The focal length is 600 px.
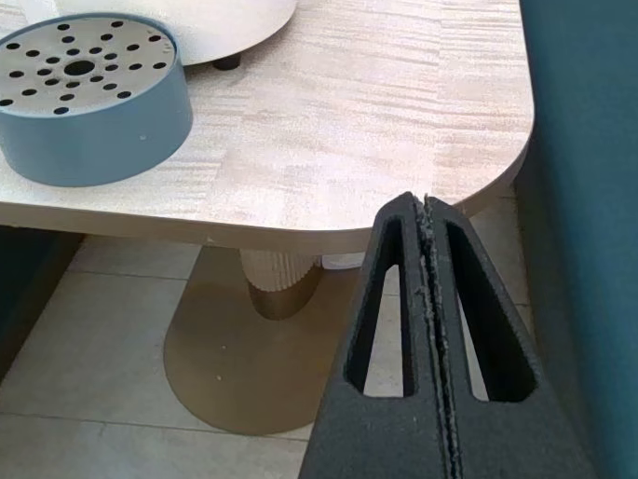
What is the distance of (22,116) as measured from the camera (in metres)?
0.332

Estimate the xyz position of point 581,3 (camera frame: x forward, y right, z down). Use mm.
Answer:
(1179, 535, -482)

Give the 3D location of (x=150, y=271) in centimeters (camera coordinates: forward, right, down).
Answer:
(127.5, -34.8, 6.7)

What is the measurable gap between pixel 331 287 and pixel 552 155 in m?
0.506

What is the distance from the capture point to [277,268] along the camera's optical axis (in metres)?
1.085

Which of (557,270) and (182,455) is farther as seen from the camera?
(182,455)

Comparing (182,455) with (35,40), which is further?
(182,455)

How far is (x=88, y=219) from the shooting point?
361mm

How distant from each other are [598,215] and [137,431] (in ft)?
2.651

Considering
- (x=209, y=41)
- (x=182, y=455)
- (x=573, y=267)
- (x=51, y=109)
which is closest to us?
(x=51, y=109)

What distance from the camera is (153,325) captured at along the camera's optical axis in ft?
3.871

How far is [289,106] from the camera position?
43.3cm

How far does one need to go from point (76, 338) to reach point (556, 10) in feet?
3.720

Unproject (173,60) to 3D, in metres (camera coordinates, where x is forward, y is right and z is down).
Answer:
(0.374, -0.088, -0.110)

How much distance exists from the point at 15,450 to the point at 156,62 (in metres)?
0.891

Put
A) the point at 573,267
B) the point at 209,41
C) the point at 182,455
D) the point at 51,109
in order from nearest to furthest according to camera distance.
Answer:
1. the point at 51,109
2. the point at 209,41
3. the point at 573,267
4. the point at 182,455

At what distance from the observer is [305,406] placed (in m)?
1.031

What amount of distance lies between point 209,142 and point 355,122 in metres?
0.100

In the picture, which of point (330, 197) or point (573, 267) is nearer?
point (330, 197)

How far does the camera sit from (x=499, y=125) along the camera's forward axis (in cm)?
40.2

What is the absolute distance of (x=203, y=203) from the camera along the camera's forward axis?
36.3 centimetres

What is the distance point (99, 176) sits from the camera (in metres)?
0.364

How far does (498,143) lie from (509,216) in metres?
0.956
